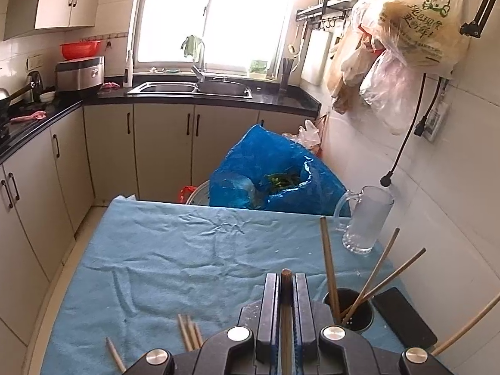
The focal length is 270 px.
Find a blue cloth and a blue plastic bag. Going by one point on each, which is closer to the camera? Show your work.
Blue cloth: pixel (155, 261), depth ≈ 47.0 cm
Blue plastic bag: pixel (239, 184), depth ≈ 86.2 cm
Compare the depths: 47.0 < 86.2
Closer: blue cloth
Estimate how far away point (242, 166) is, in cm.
85.3
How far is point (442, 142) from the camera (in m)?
0.591
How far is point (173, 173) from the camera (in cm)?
154.3
